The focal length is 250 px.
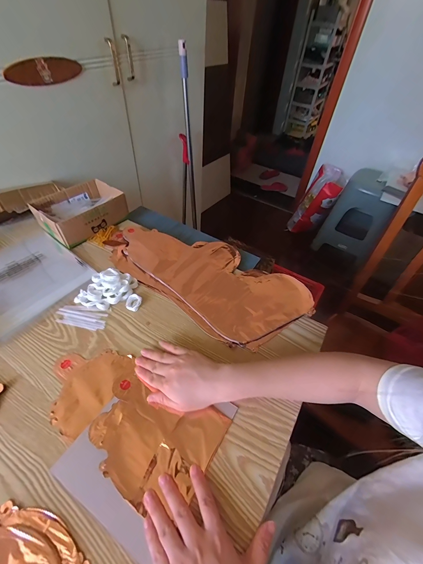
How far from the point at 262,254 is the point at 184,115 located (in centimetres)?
64.5

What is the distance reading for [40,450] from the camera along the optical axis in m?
0.33

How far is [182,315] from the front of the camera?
47.9 centimetres

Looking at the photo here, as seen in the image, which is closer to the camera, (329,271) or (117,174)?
(117,174)

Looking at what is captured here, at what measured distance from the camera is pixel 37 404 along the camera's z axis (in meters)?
0.36

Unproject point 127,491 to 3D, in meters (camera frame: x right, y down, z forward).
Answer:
(-0.101, 0.252, 0.299)

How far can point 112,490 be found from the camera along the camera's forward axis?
0.977ft

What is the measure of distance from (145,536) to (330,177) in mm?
2304

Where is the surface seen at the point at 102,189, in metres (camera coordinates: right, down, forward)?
(-0.297, -0.250, 0.677)

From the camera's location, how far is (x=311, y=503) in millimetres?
395

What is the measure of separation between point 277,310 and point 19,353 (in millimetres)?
459

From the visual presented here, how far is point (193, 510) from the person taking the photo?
0.30m

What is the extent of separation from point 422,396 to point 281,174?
2.75 m

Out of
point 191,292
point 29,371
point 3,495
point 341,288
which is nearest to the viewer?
point 3,495

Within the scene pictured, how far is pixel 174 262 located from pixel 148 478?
381mm

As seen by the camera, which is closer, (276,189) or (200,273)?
(200,273)

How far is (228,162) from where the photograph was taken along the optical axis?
2.30m

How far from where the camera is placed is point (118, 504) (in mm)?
292

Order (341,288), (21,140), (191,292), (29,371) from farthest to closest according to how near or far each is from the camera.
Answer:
(341,288), (21,140), (191,292), (29,371)

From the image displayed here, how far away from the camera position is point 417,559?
0.19 metres

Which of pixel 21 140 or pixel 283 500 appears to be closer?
pixel 283 500

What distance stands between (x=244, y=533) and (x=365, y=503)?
14.3 centimetres

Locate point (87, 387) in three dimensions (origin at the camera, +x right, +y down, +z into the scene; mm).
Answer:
(-188, 161, 379)
